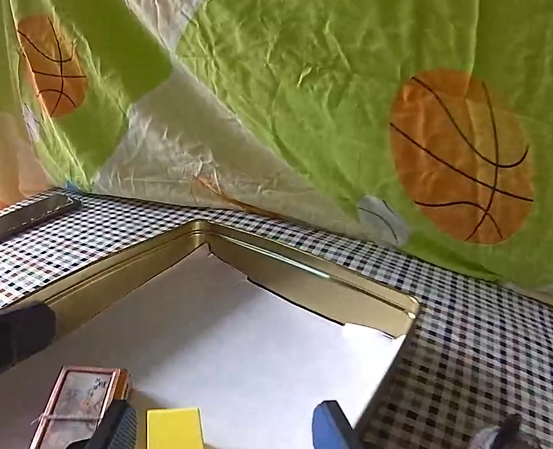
Relative to point (93, 417), point (149, 240) is further back by 5.3 in.
As far as I can tell, point (215, 335) is 9.7 in from the camera.
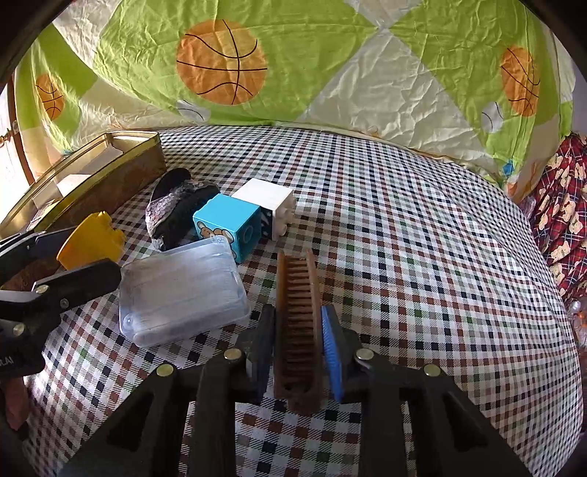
As far as I can tell, point (102, 229) is 3.5 in from the camera.
